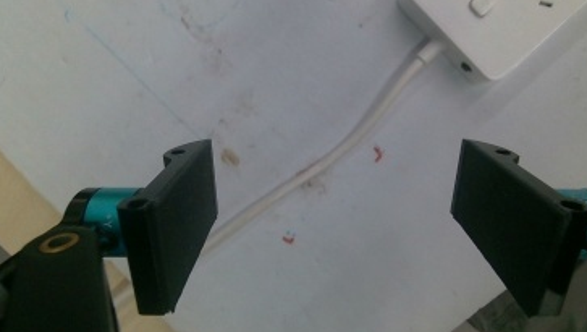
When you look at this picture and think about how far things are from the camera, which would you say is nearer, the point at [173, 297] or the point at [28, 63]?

the point at [173, 297]

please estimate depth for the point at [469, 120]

about 24.8 centimetres

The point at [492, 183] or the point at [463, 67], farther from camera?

the point at [463, 67]

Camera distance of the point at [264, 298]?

about 28.9 centimetres

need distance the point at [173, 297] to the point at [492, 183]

about 8.5 centimetres

